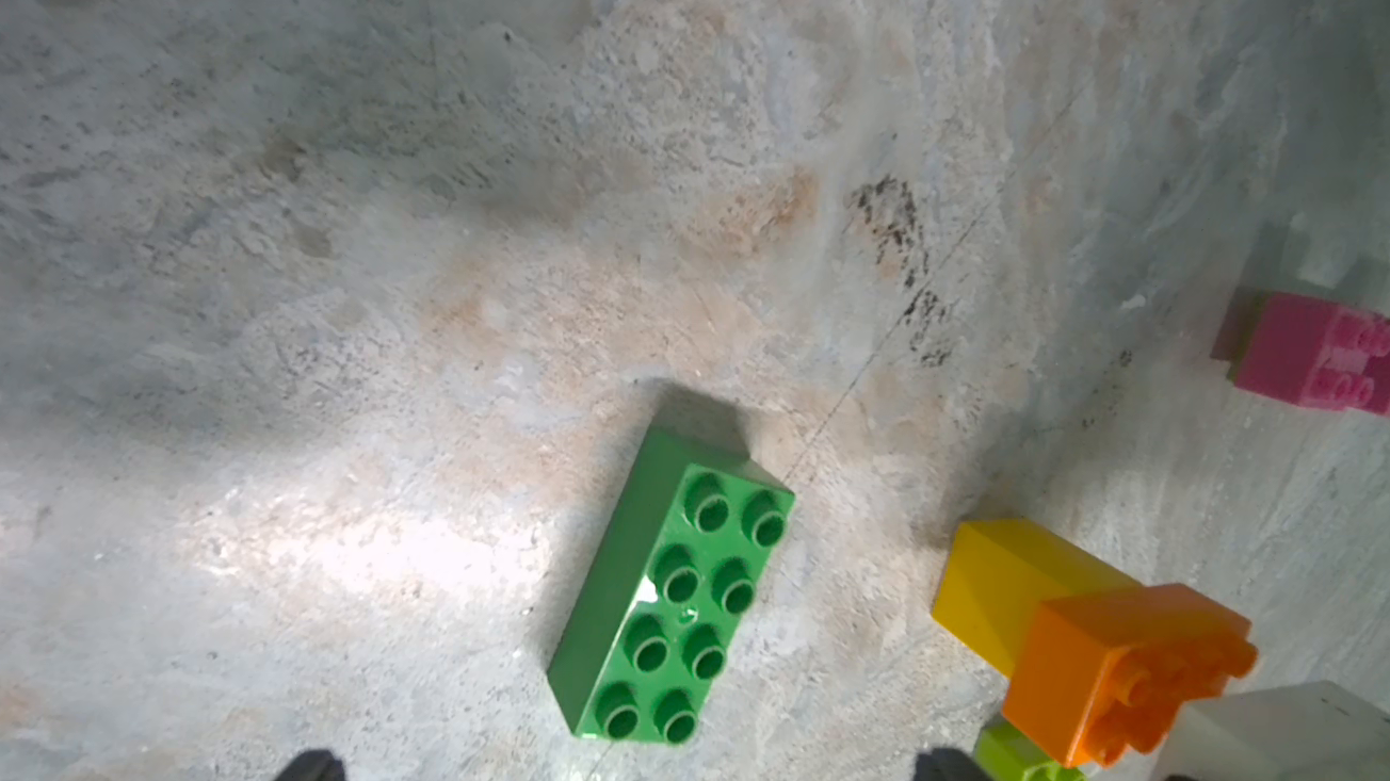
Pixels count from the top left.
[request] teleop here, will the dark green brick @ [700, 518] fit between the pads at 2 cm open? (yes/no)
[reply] no
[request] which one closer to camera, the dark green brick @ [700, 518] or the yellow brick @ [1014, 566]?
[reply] the dark green brick
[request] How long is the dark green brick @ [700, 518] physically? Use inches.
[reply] 2.5 in
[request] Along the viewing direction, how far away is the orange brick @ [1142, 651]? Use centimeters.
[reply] 17.1 cm
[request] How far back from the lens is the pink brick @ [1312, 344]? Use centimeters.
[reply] 22.5 cm
